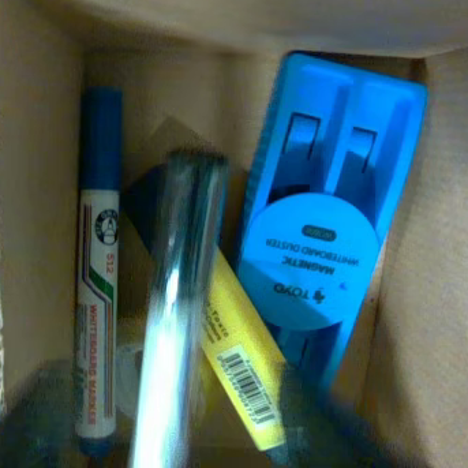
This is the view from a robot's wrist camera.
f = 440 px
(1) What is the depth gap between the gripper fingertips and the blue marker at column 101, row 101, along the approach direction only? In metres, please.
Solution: roughly 0.099 metres
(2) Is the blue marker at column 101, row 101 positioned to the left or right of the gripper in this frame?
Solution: left
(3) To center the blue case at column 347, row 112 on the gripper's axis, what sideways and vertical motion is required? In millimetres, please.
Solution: right: 63 millimetres, up: 40 millimetres
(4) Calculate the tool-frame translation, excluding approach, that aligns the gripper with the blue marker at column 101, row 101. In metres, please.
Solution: left: 0.028 metres, up: 0.043 metres
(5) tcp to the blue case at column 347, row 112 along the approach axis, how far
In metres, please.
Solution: roughly 0.094 metres
